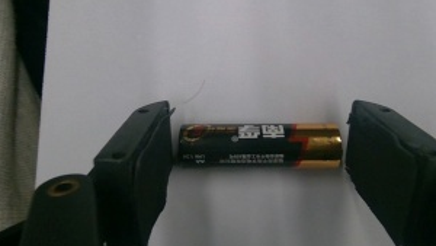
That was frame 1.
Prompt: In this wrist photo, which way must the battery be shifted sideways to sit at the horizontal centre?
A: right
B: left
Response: B: left

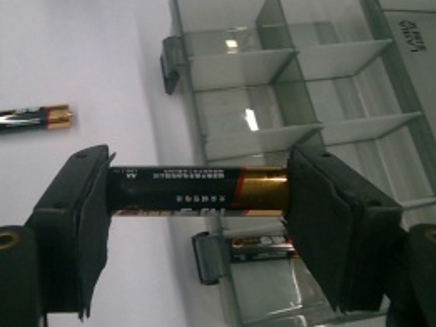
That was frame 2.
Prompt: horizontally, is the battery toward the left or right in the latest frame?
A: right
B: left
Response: B: left

